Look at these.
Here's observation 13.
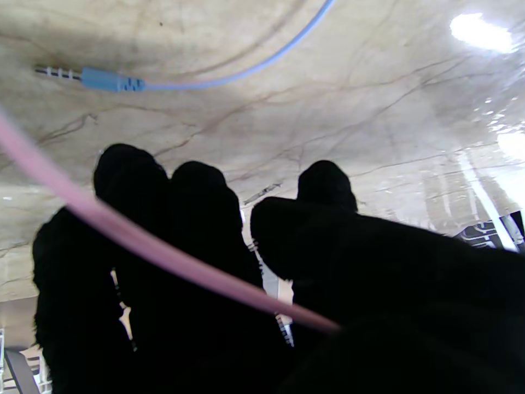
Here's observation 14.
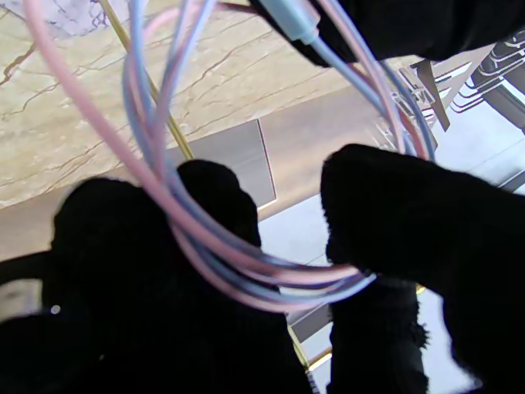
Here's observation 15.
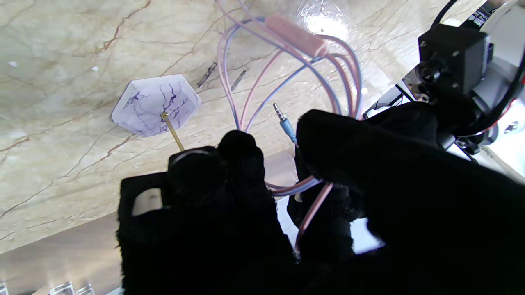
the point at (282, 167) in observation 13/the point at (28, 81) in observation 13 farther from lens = the point at (282, 167) in observation 13
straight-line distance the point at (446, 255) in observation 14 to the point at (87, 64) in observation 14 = 322 mm
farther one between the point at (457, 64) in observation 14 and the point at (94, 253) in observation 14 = the point at (457, 64) in observation 14
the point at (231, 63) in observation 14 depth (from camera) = 431 mm
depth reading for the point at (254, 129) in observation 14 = 649 mm
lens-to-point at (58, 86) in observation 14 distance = 326 mm
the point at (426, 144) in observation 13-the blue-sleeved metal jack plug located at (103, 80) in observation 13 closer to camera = the blue-sleeved metal jack plug located at (103, 80) in observation 13
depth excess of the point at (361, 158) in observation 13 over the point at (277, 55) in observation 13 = 111 mm
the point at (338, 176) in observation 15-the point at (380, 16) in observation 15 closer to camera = the point at (338, 176) in observation 15
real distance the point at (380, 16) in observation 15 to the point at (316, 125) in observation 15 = 415 mm
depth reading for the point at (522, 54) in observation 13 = 150 mm
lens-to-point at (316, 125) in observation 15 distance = 85 mm
